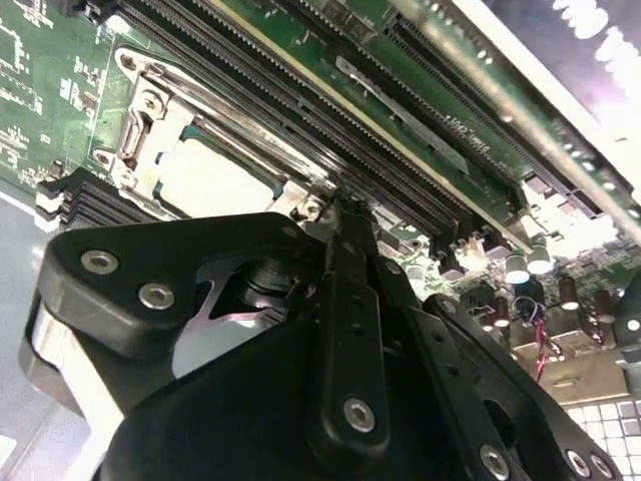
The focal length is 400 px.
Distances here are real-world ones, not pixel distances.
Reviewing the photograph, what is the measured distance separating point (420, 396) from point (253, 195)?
0.10m

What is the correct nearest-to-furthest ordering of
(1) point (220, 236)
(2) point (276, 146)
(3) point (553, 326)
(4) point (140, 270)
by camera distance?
1. (4) point (140, 270)
2. (1) point (220, 236)
3. (2) point (276, 146)
4. (3) point (553, 326)

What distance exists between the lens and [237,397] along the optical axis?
6.3 centimetres

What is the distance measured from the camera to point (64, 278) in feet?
0.21

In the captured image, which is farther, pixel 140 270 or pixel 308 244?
pixel 308 244

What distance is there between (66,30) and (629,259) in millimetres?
213

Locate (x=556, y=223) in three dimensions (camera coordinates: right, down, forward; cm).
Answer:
(8.5, -0.5, 14.1)

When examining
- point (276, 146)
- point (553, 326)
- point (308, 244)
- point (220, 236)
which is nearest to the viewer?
point (220, 236)

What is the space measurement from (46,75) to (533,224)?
17.9 cm

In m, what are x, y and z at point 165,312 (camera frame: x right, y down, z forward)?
(-0.027, 0.013, 0.069)

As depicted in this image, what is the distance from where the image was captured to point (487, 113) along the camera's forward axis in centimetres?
10.8

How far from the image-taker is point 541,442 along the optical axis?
0.08 meters

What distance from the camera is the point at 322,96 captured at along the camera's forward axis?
0.12m

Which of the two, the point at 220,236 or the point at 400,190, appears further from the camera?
the point at 400,190

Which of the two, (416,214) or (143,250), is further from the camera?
(416,214)

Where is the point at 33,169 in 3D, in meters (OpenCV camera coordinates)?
(-0.139, -0.034, 0.192)

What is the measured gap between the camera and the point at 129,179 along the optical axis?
16.9 centimetres

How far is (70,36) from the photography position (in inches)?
5.18

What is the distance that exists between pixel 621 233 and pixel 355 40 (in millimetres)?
113

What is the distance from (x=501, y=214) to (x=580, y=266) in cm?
6.0

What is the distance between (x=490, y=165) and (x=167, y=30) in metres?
0.11

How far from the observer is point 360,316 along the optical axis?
8.5 cm

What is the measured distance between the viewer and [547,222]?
14.1 centimetres
